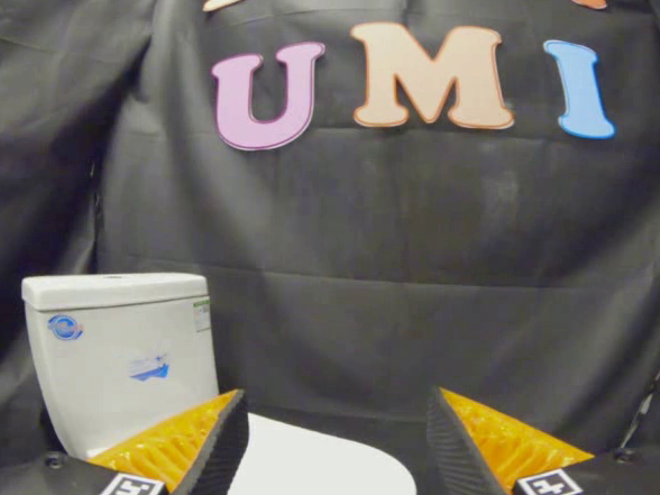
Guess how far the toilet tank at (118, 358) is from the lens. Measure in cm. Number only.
49.3

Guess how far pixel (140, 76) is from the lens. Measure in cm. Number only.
86.8

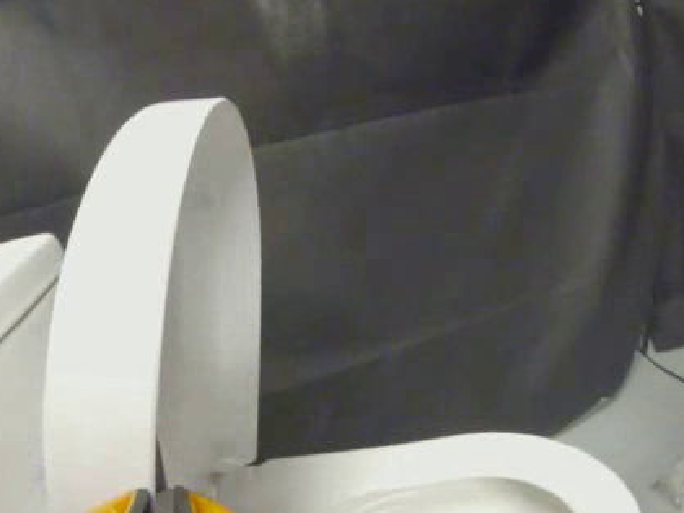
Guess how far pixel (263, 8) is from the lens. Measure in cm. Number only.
58.7

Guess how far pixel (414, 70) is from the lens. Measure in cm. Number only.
69.2

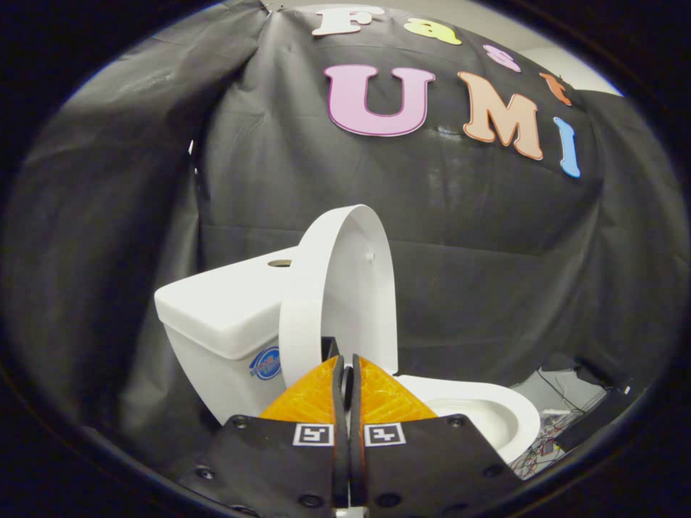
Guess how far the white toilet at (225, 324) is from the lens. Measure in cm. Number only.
13.9

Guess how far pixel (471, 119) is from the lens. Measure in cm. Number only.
49.0

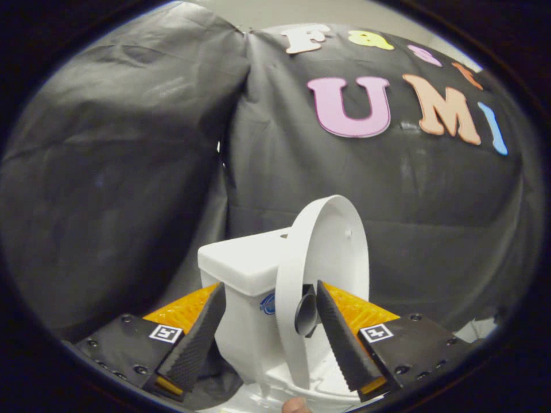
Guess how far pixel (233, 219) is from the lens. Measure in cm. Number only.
65.9

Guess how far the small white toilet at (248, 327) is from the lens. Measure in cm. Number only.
18.4

